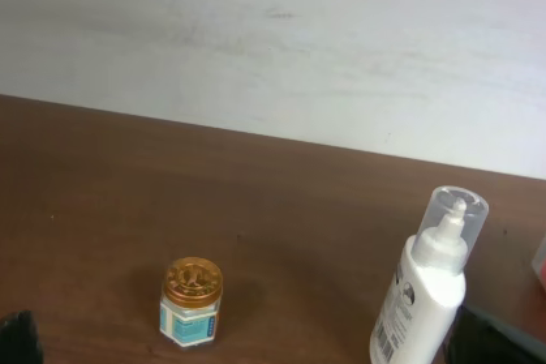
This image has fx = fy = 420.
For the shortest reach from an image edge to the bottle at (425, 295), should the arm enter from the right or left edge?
right
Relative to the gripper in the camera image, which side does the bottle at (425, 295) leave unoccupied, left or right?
left
